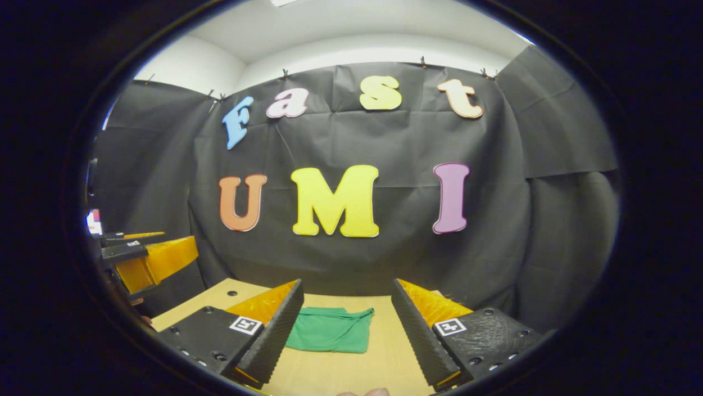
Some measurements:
distance from the shirt at (327, 331) to pixel (307, 209) is roughly 53.2 cm
The straight-line distance between pixel (404, 83) and pixel (304, 136) is 60.5 cm.
The shirt at (327, 331) and pixel (304, 136) differ in depth, and the closer of them is the shirt at (327, 331).
